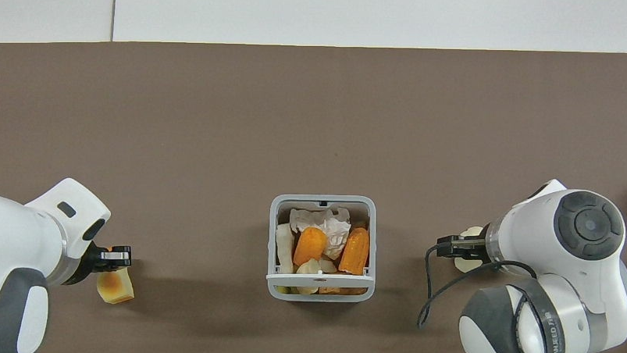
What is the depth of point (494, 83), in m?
0.925
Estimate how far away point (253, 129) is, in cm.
90.4
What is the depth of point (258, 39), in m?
0.930
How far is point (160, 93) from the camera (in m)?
0.922
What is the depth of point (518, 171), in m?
0.898
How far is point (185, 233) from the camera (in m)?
0.881
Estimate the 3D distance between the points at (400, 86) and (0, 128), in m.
0.683
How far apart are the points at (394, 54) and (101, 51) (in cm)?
50.8
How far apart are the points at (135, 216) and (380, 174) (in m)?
0.414
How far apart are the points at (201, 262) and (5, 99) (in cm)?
44.8
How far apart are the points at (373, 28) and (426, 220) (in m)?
0.354
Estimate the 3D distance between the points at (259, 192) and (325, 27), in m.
0.318
